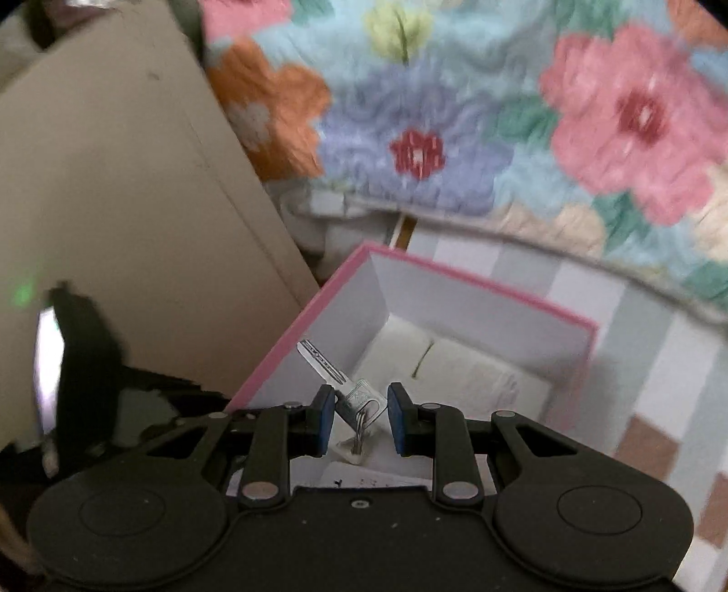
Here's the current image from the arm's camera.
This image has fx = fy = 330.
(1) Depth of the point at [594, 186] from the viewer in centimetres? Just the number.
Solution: 20.2
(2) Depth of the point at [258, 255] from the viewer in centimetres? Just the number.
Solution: 30.2
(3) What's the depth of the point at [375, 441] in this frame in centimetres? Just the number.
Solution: 28.1
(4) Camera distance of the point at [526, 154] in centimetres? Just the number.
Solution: 22.5
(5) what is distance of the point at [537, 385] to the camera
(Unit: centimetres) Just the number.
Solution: 26.1
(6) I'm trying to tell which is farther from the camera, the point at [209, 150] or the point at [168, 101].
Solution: point at [209, 150]
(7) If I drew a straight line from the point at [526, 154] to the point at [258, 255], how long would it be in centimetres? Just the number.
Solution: 25.0
